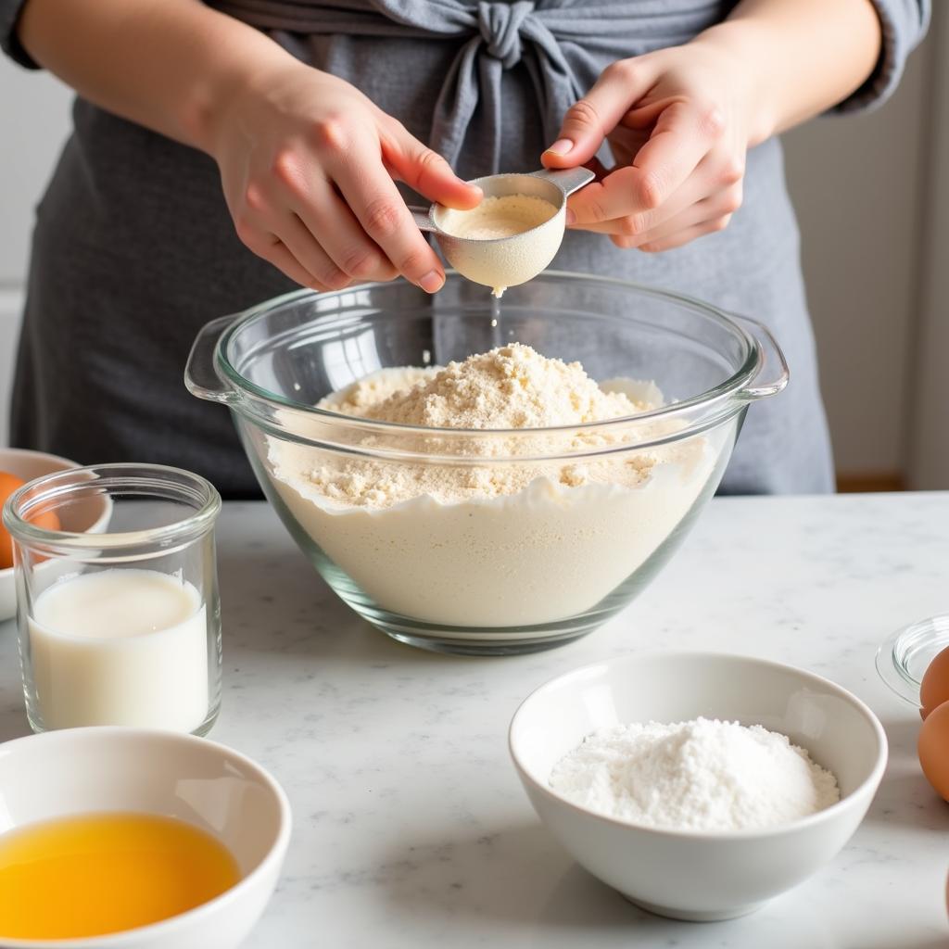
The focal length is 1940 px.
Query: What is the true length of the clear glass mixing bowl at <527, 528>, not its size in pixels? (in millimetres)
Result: 256 mm
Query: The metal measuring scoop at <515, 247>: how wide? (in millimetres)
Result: 55 mm
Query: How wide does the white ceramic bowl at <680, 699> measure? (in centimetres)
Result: 14.3 cm
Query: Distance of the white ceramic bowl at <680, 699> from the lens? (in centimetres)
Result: 82.4 cm
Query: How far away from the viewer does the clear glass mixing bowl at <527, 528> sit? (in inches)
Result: 34.9 in
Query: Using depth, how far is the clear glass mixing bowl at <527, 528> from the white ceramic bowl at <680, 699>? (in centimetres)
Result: 11.3 cm
